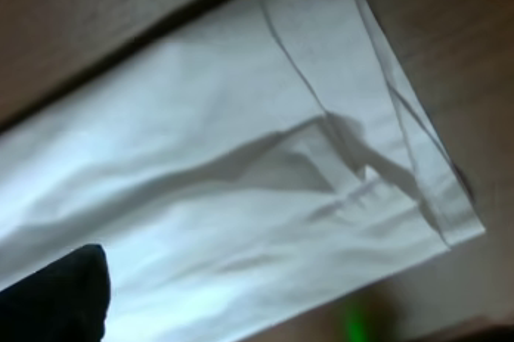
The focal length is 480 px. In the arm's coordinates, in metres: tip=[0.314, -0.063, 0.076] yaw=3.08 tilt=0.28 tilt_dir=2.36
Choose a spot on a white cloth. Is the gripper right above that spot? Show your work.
White cloth: at (238, 159)
Where the gripper would land: (263, 70)
Error right in the image ≈ -0.012 m
Error up in the image ≈ -0.042 m
Image right, in the arm's axes = (cos(yaw), sin(yaw)) = (cos(3.08), sin(3.08)) = (-0.998, 0.062)
Image up, in the arm's axes = (-sin(yaw), cos(yaw)) = (-0.062, -0.998)
Move = error right · image right + error up · image up = -0.012 · (-0.998, 0.062) + (-0.042) · (-0.062, -0.998) = (0.015, 0.041) m
Target = tip + move = (0.314, -0.063) + (0.015, 0.041) = (0.329, -0.022) m
Distance to move = √(0.015² + 0.041²) = 0.044 m
Lined up (within 0.02 m)? 0.044 ≥ 0.02, so no
